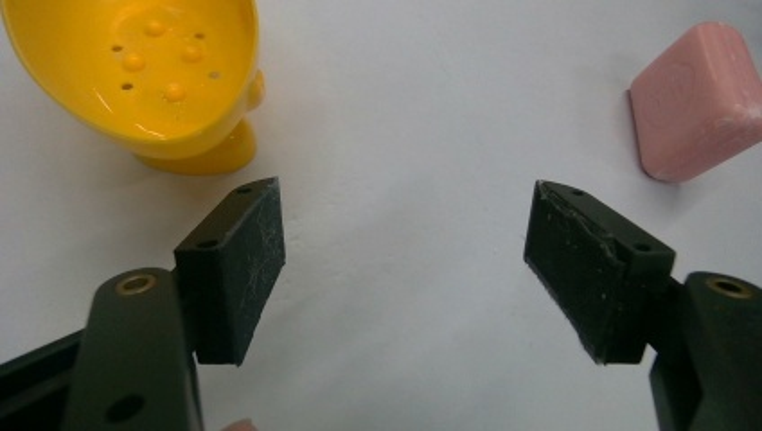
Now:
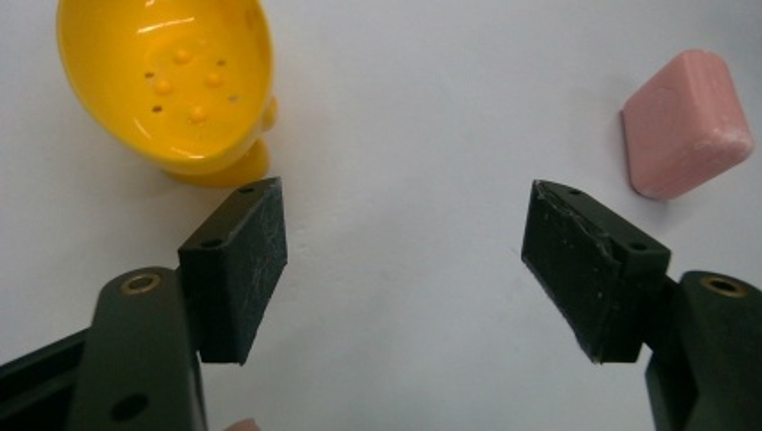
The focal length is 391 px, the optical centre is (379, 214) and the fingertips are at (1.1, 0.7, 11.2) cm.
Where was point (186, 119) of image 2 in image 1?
[160, 97]
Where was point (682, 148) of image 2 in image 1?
[699, 126]
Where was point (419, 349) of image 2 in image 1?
[425, 347]
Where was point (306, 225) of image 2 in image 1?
[299, 215]
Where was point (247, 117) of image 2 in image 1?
[229, 94]
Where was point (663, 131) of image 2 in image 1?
[678, 109]
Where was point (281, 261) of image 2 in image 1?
[279, 261]
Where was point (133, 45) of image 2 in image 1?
[98, 14]
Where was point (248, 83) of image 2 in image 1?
[231, 57]
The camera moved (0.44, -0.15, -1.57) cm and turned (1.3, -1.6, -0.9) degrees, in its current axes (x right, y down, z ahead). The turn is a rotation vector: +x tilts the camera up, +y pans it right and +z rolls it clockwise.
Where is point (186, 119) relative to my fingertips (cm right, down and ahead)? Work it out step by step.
Match in image 1: (160, 97)
Lens distortion: small
Without the rotation = (160, 97) rotated by (-1.3, 1.6, 0.9) degrees = (177, 105)
Shift in y = 105 − 119 = -14 px
Pixels from centre = 105 − 214 = -109 px
Depth = (focal length × move down − pixels from centre × move ahead) ÷ shift = (391 × (-0.15) − (-109) × (-1.57)) ÷ (-14) = (-58.65 − 171.13) ÷ (-14) = -229.78 ÷ (-14) = 16.4 cm
Right of the camera = (x − centre x) × depth ÷ focal length = (186 − 379) × 16.4 ÷ 391 = -8.1 cm
Down from the camera = (y − centre y) × depth ÷ focal length = (119 − 214) × 16.4 ÷ 391 = -4.0 cm
Offset = (right, down, depth) − fingertips = (-8.1, -4.0, 16.4) − (1.1, 0.7, 11.2) = (-9.2, -4.7, 5.2) cm
Would the fingertips close on that exact spot? no
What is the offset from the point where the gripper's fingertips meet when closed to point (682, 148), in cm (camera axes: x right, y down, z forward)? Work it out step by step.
Match in image 1: (699, 126)
Lens distortion: small
Without the rotation = (699, 126) rotated by (-1.3, 1.6, 0.9) degrees = (717, 139)
Shift in x = 717 − 682 = 35 px
Pixels from centre = 717 − 379 = 338 px
Depth = (focal length × move right − pixels from centre × move ahead) ÷ shift = (391 × 0.44 − 338 × (-1.57)) ÷ 35 = (172.04 − (-530.66)) ÷ 35 = 702.7 ÷ 35 = 20.1 cm
Right of the camera ≈ 15.8 cm
Down from the camera ≈ -3.5 cm
Offset = (right, down, depth) − fingertips = (15.8, -3.5, 20.1) − (1.1, 0.7, 11.2) = (14.7, -4.2, 8.9) cm
Would the fingertips close on that exact spot? no
